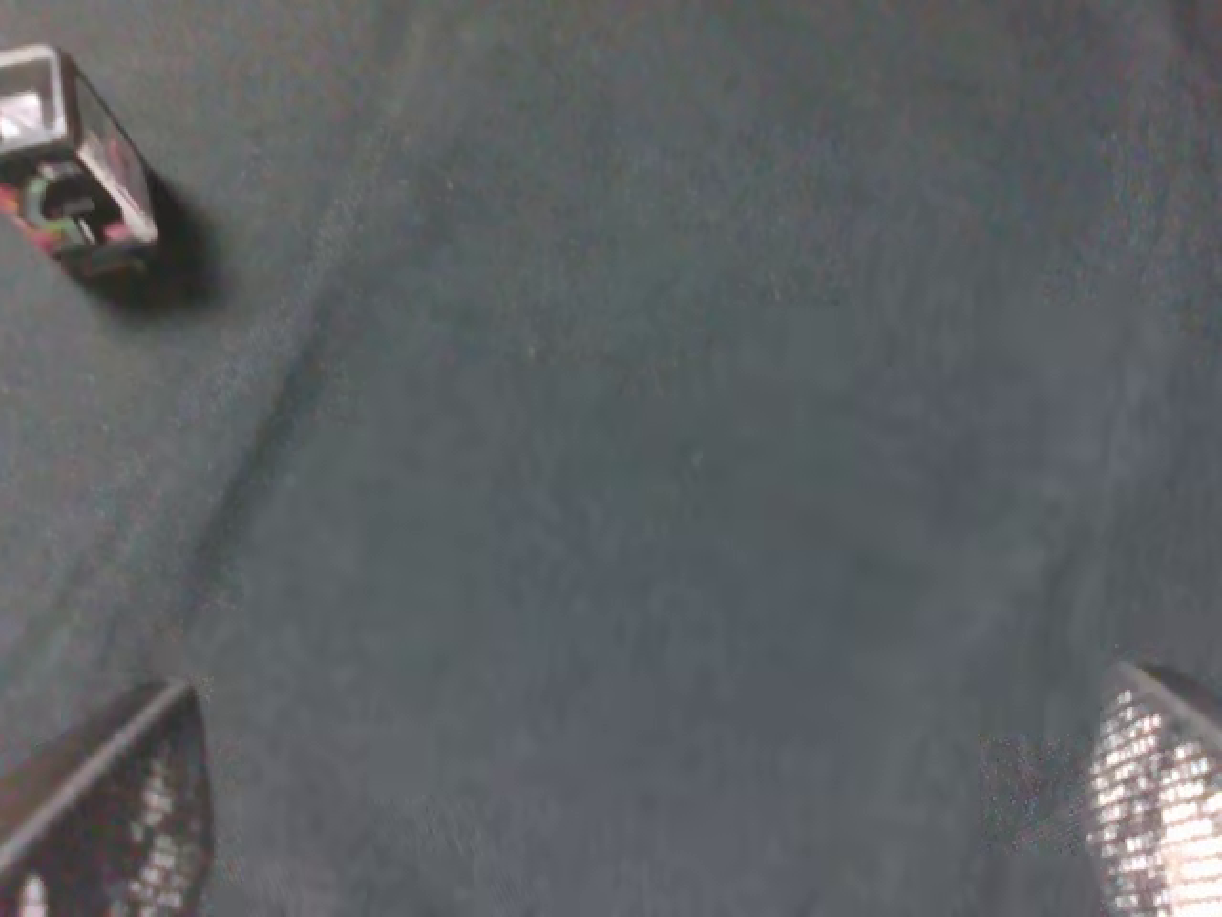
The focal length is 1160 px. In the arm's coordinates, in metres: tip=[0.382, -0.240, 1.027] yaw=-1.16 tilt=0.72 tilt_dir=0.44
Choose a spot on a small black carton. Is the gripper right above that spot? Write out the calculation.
Small black carton: at (75, 170)
Going straight down, the gripper lands at: (615, 818)
Offset right in the picture ≈ -0.181 m
Offset up in the picture ≈ 0.211 m
Picture right, in the arm's axes = (cos(yaw), sin(yaw)) = (cos(-1.16), sin(-1.16)) = (0.399, -0.917)
Picture up, in the arm's axes = (-sin(yaw), cos(yaw)) = (0.917, 0.399)
Move = offset right · picture right + offset up · picture up = -0.181 · (0.399, -0.917) + 0.211 · (0.917, 0.399) = (0.121, 0.250) m
Goal = tip + move = (0.382, -0.240) + (0.121, 0.250) = (0.503, 0.010) m
Length of the move = √(0.121² + 0.250²) = 0.278 m
Lined up (within 0.02 m)? 0.278 ≥ 0.02, so no
